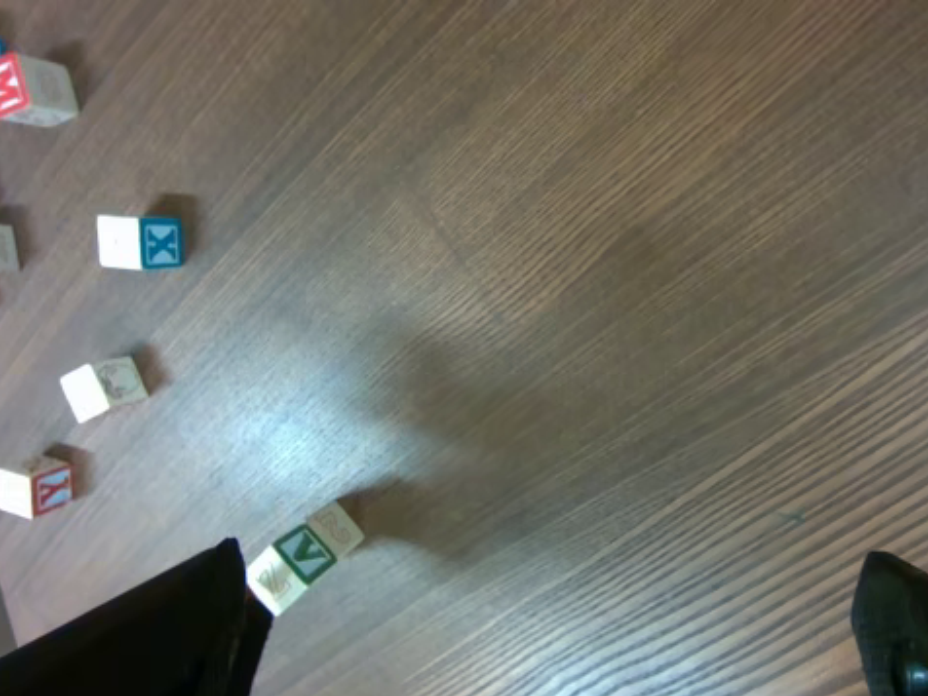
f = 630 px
<question>Compute the distance from the fingertips to the white cube at pixel (x=102, y=386). Report lengths in millimetres. A rough figure will do.</question>
<answer>400</answer>
